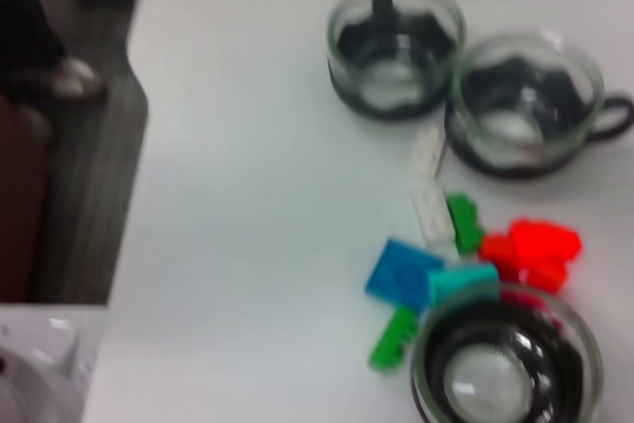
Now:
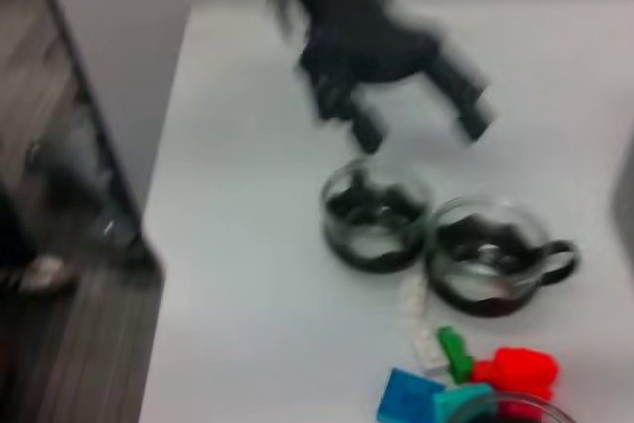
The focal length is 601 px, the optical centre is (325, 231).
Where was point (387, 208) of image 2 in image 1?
[412, 41]
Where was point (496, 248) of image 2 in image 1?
[535, 98]
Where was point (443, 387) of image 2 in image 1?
[442, 263]
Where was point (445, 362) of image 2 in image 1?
[450, 233]
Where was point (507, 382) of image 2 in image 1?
[518, 262]
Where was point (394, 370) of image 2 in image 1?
[390, 242]
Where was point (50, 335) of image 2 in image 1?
[85, 143]
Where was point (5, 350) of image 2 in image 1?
[42, 156]
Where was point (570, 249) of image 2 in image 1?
[626, 106]
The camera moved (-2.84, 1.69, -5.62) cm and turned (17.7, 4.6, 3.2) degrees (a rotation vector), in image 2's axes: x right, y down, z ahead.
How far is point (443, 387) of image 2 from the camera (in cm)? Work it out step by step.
Same point in image 1: (442, 263)
Lens distortion: small
With the camera's turn undone = (442, 263) rotated by (-17.7, -4.6, -3.2) degrees = (405, 451)
Parallax in y = 451 - 387 = 64 px
Pixels from centre = 451 - 231 = 220 px
Depth = (focal length * move down - pixels from centre * move ahead) / parallax = (601 * 1.69 - 220 * (-5.62)) / 64 = (1015.69 - (-1236.4)) / 64 = 2252.09 / 64 = 35.2 cm
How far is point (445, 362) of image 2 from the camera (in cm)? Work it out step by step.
Same point in image 1: (450, 233)
Lens distortion: small
With the camera's turn undone = (450, 233) rotated by (-17.7, -4.6, -3.2) degrees = (410, 418)
Parallax in y = 418 - 362 = 56 px
Pixels from centre = 418 - 231 = 187 px
Depth = (focal length * move down - pixels from centre * move ahead) / parallax = (601 * 1.69 - 187 * (-5.62)) / 56 = (1015.69 - (-1050.94)) / 56 = 2066.63 / 56 = 36.9 cm
